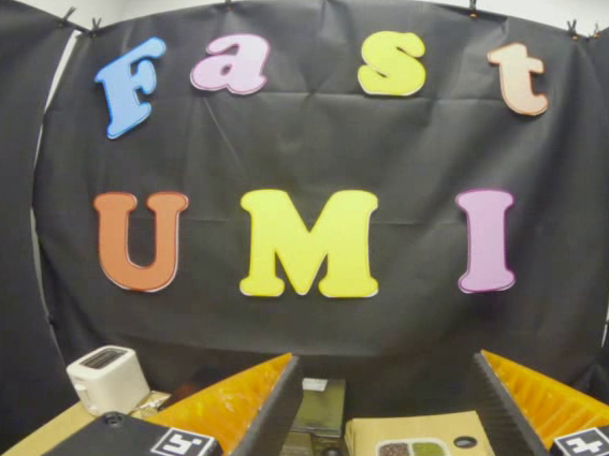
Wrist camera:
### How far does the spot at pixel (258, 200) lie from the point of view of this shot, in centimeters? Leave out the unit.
89.1

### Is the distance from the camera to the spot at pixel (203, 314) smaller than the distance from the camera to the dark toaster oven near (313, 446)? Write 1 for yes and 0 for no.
0

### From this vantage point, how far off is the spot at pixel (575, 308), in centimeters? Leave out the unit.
71.1

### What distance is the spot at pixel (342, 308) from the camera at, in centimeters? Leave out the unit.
84.3

